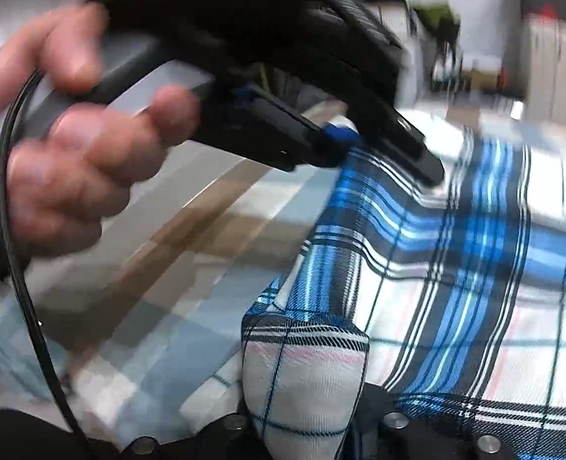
The actual distance between point <135, 410> and point <398, 439> is close to 13.1 cm.
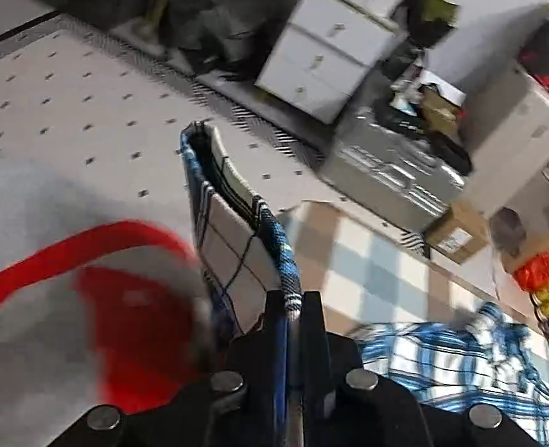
The actual distance between the silver suitcase at pixel <395, 165> and the sleeve cuff at pixel <234, 229> is close to 119.9 cm.
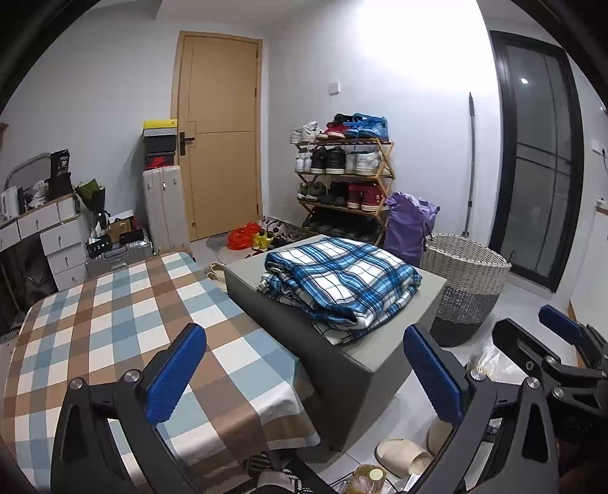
The actual distance between the grey box-shaped ottoman at pixel <365, 365> and the purple bag at pixel <409, 224> is close to 93.4 cm.
